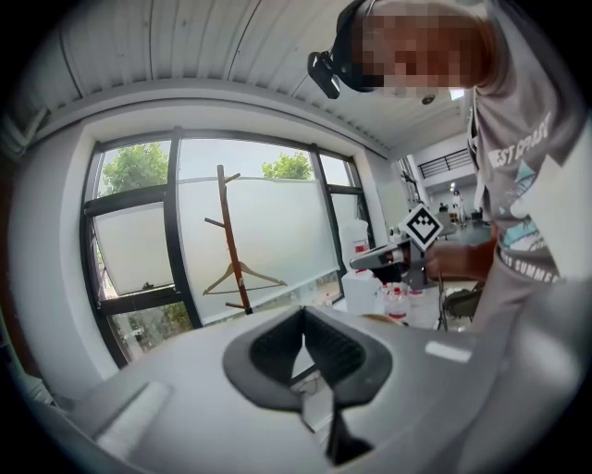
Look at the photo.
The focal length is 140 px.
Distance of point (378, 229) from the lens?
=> around 2.110 m
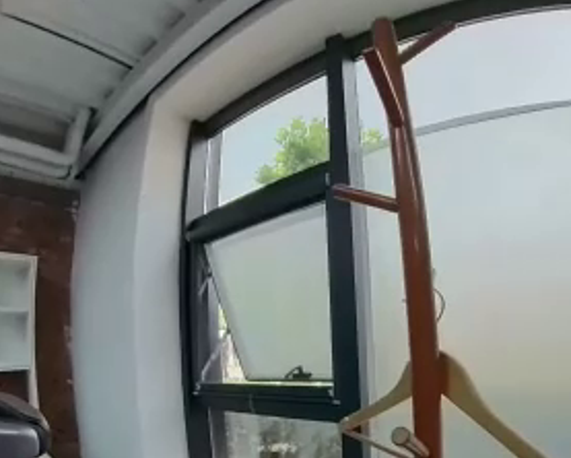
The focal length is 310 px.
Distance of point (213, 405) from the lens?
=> around 1.276 m
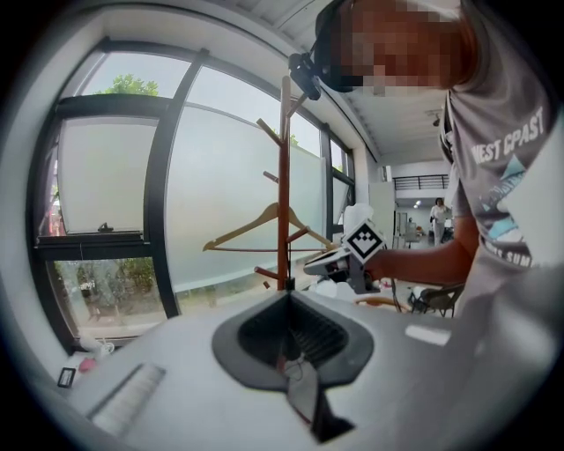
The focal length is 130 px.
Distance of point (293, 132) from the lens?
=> around 1.296 m
